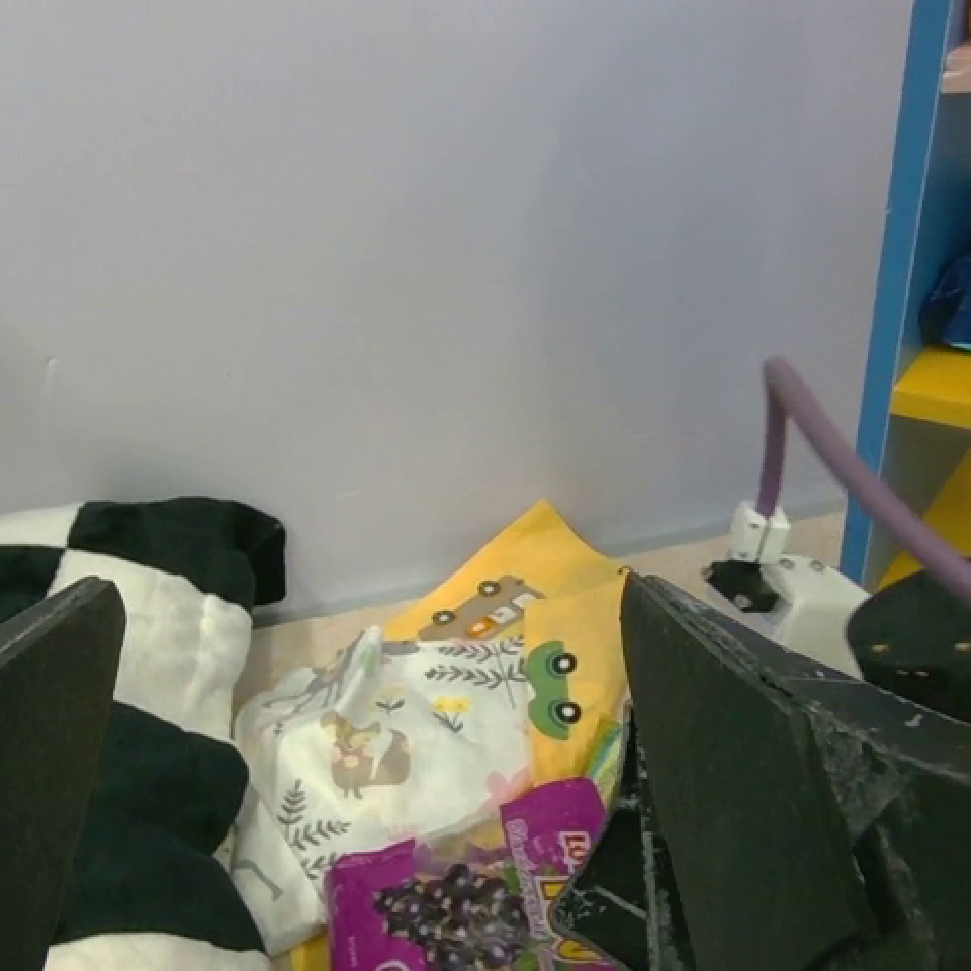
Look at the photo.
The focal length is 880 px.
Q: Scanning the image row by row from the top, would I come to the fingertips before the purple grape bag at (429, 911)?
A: Yes.
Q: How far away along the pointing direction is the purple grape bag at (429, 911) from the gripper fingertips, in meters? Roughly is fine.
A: Estimated 0.03m.
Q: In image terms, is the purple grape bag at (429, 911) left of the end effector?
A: No
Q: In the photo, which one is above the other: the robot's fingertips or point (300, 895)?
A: The robot's fingertips appear above point (300, 895) in the photo.
